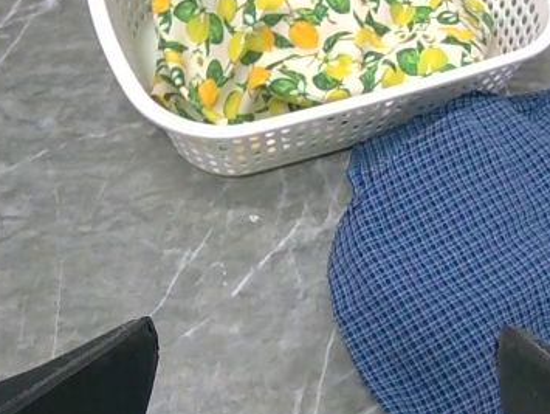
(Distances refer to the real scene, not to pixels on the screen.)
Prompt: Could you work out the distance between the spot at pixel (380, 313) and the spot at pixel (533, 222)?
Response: 14.0 centimetres

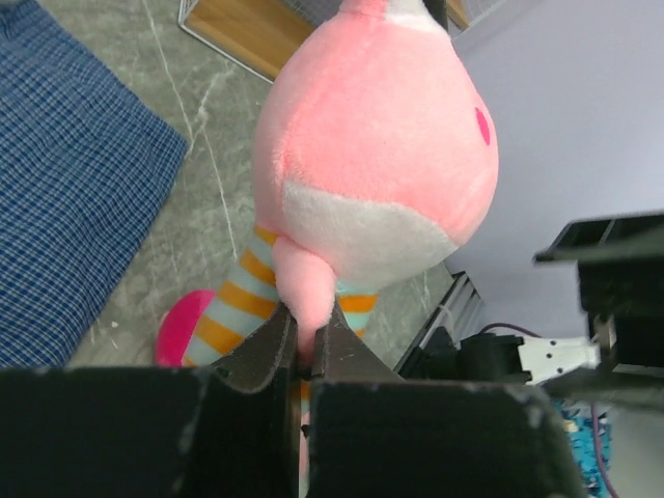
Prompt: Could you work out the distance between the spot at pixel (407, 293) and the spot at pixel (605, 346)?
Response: 43.8 centimetres

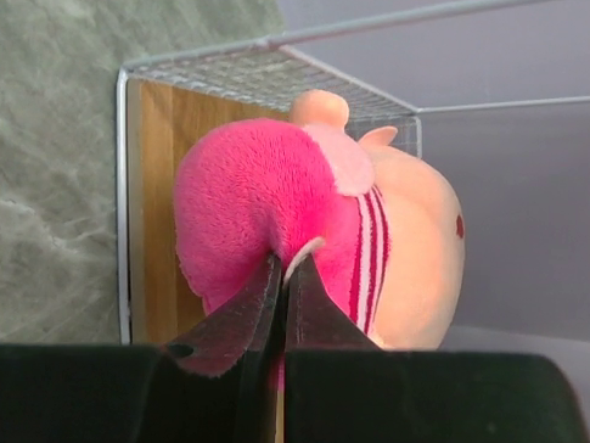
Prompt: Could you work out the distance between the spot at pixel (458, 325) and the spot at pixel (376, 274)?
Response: 36.3 centimetres

